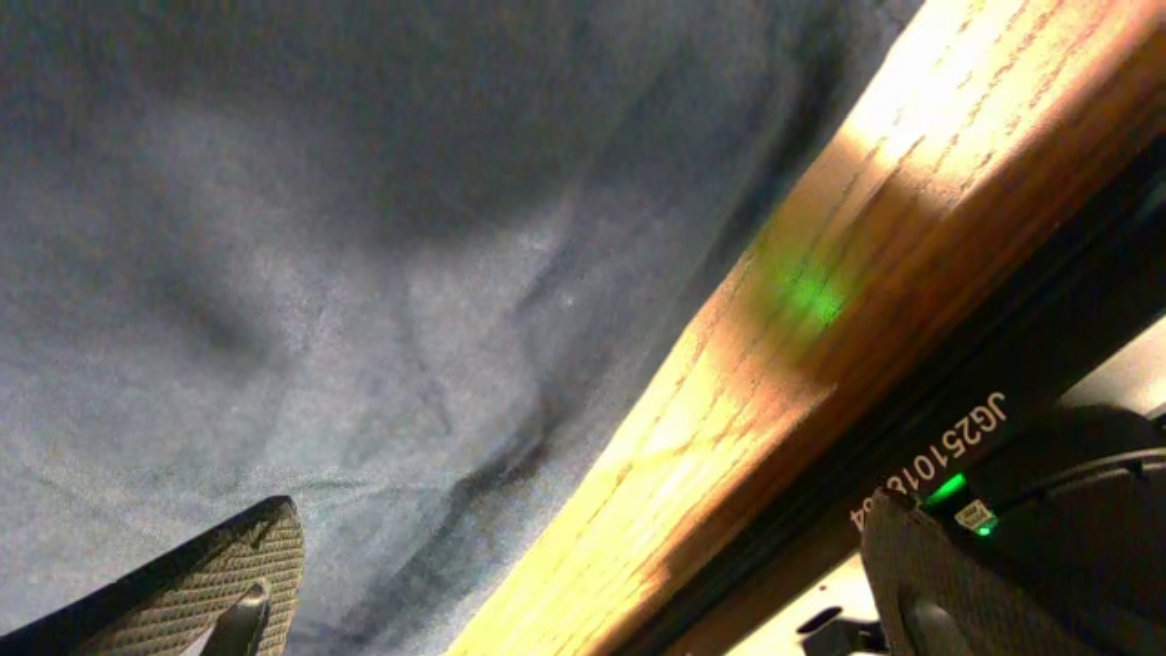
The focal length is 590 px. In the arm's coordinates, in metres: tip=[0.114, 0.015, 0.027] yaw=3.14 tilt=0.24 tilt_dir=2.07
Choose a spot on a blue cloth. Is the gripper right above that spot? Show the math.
Blue cloth: pixel (383, 217)
Where the gripper would land: (553, 352)
Error right in the picture ~ -0.030 m
Error up in the picture ~ 0.035 m
Picture right, in the arm's axes = (cos(yaw), sin(yaw)) = (cos(3.14), sin(3.14)) = (-1.000, 0.002)
Picture up, in the arm's axes = (-sin(yaw), cos(yaw)) = (-0.002, -1.000)
Move = error right * picture right + error up * picture up = -0.030 * (-1.000, 0.002) + 0.035 * (-0.002, -1.000) = (0.030, -0.035) m
Target = tip + move = (0.114, 0.015) + (0.030, -0.035) = (0.144, -0.020) m
Length of the move = sqrt(0.030**2 + (-0.035)**2) = 0.046 m
Lined up (within 0.02 m)? 0.046 >= 0.02, so no
